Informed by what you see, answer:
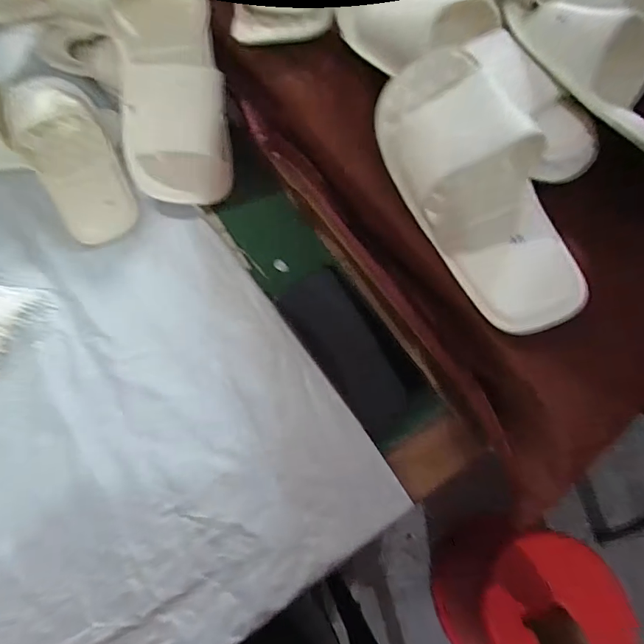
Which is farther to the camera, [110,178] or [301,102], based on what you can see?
[110,178]

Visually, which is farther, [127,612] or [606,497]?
[606,497]

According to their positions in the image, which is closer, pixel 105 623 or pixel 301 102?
pixel 105 623

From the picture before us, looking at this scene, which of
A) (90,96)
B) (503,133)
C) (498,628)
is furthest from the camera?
(498,628)

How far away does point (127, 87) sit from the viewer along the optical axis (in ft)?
1.535

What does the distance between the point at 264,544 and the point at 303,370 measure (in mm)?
152

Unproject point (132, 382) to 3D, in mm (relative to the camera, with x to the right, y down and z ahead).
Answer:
(-183, 59, 410)

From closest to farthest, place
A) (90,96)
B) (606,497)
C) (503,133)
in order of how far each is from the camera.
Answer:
(503,133), (90,96), (606,497)

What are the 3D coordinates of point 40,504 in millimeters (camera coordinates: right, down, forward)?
(-240, 155, 362)

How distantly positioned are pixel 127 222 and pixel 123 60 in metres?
0.178

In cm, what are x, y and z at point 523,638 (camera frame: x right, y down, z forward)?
(31.0, 48.7, 65.5)

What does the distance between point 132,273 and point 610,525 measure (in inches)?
47.48

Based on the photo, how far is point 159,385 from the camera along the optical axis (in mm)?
409

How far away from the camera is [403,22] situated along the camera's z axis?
35.8cm

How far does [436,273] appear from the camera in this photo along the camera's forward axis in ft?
1.140

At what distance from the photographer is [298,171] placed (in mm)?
440

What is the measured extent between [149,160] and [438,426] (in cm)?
41.9

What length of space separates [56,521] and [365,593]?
75.5 centimetres

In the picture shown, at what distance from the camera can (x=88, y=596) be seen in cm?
33.7

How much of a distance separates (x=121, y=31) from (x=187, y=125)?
0.122 meters

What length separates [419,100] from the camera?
34.4cm

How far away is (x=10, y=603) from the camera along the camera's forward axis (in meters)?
0.337

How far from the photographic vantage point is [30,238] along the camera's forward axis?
1.542 ft
